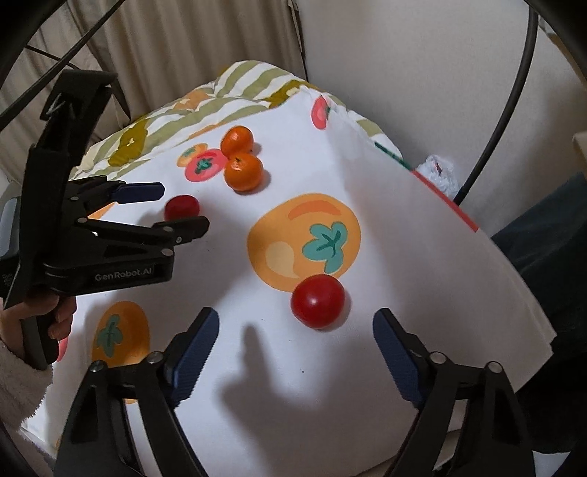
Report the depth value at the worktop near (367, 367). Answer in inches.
Estimated at 4.8 inches.
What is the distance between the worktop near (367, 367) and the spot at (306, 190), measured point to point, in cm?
Straight line: 15.0 centimeters.
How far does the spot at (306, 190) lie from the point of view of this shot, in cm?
Roughly 19.6 centimeters from the viewpoint.
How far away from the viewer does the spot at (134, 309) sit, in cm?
Approximately 15.9 centimeters.
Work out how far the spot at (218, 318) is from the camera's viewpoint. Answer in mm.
Its depth is about 107 millimeters.
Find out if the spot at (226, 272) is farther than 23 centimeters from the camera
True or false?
false
